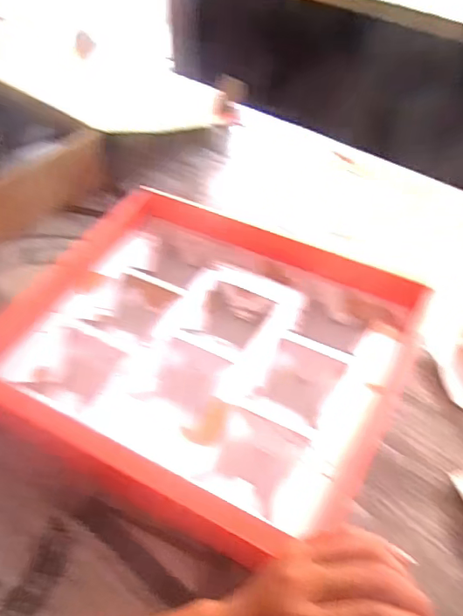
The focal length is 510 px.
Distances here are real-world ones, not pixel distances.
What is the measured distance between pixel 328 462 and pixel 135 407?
19.3 centimetres

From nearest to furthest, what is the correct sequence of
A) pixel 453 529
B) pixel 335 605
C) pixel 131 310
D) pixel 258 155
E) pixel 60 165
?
1. pixel 335 605
2. pixel 453 529
3. pixel 131 310
4. pixel 60 165
5. pixel 258 155

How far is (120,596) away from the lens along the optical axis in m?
0.392

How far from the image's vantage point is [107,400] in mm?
480

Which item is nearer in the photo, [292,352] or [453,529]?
[453,529]

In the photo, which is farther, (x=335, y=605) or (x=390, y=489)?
(x=390, y=489)

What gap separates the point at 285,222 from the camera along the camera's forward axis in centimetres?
83.2

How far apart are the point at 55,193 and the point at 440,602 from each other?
0.670m

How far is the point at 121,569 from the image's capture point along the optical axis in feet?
1.338

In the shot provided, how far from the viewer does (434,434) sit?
502 millimetres

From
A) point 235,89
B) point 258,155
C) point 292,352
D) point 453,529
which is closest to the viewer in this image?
point 453,529

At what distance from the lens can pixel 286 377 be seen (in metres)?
0.537

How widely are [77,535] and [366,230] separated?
1.983ft

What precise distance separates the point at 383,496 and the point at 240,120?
2.287 feet

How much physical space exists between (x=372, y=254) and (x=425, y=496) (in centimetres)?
43.3

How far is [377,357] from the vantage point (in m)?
0.511

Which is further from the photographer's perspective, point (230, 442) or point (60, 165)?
point (60, 165)

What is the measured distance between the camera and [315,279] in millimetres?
614

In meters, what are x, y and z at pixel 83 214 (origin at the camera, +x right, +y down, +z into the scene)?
(-0.221, -0.137, 0.769)

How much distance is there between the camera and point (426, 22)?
1032 mm

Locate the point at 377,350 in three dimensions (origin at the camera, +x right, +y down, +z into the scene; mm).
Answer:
(148, 44, 518)

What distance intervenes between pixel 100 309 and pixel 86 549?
27.1 centimetres

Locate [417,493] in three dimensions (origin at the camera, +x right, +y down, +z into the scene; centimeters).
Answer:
(17.3, 17.3, 46.1)
